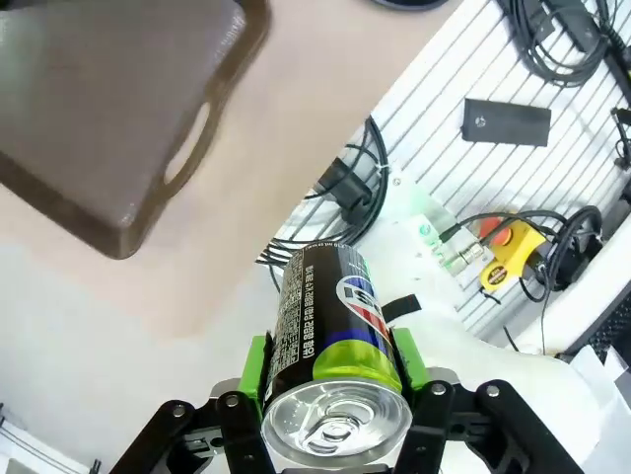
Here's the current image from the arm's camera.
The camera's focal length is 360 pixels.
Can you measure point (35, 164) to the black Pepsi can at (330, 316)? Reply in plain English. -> It's about 35.3 centimetres.
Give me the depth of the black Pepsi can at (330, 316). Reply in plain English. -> Roughly 12.8 centimetres.
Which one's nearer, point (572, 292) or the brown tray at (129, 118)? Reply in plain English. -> The brown tray at (129, 118) is nearer the lens.
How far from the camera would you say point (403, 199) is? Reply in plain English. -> 48.3 centimetres or so.
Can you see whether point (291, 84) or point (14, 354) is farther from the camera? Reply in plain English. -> The farther one is point (14, 354).
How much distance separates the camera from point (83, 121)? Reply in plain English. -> Maybe 27.3 centimetres.
